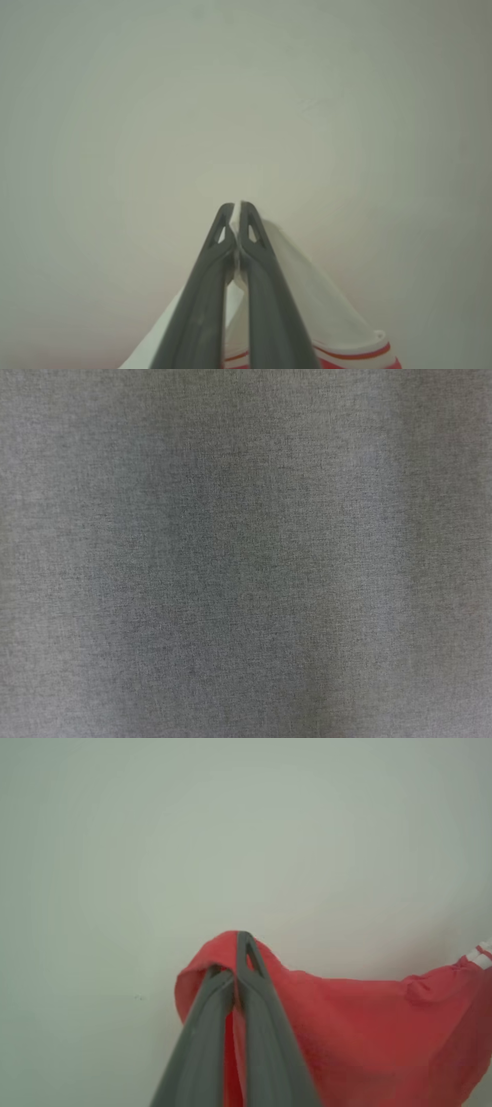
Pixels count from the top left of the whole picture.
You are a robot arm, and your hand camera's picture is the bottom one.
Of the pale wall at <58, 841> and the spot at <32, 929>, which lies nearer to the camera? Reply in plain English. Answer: The spot at <32, 929> is nearer the lens.
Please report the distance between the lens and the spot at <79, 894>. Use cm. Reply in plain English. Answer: 17.8 cm from the camera.
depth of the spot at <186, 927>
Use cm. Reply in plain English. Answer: 19.6 cm.
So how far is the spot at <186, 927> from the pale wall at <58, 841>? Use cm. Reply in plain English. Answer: 14.1 cm
